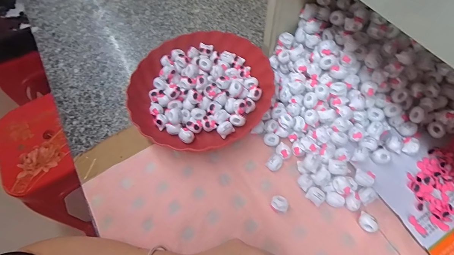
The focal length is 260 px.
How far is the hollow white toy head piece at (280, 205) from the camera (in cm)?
37.6
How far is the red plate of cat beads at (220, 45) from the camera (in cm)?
46.5
